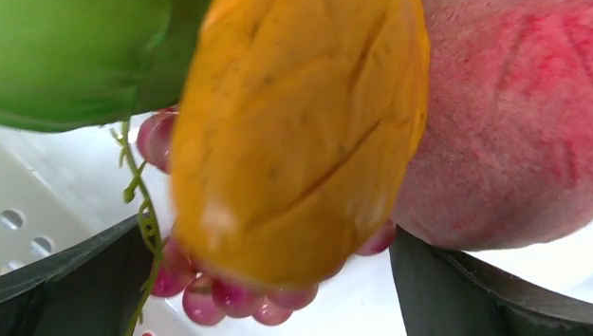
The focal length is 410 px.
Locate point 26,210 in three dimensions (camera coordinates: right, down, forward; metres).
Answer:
(-0.106, 0.017, 0.159)

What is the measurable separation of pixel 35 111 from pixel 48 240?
11.8 cm

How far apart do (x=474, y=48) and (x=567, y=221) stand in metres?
0.041

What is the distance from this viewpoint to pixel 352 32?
0.196 feet

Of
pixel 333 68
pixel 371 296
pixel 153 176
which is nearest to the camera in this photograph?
pixel 333 68

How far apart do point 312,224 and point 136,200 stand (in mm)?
130

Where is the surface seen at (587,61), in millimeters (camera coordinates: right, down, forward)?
(51, -19, 71)

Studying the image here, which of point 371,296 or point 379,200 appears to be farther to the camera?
point 371,296

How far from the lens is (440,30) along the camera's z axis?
81 millimetres

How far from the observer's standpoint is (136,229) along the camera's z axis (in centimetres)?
12.7

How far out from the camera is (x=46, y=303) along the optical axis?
80 millimetres

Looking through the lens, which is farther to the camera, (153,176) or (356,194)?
(153,176)

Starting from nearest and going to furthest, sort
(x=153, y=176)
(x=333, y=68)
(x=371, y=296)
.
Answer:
(x=333, y=68)
(x=153, y=176)
(x=371, y=296)

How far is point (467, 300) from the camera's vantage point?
83 mm

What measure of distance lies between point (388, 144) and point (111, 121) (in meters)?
0.051

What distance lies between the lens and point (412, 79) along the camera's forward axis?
2.76 inches

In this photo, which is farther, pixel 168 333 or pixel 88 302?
pixel 168 333

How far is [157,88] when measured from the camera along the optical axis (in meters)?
0.069

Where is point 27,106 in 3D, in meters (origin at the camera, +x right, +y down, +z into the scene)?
(-0.043, -0.010, 0.063)

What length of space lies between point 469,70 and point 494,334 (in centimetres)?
4.8

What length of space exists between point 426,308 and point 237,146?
7.6 centimetres

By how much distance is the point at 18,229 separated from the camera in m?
0.153

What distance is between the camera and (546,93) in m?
0.073
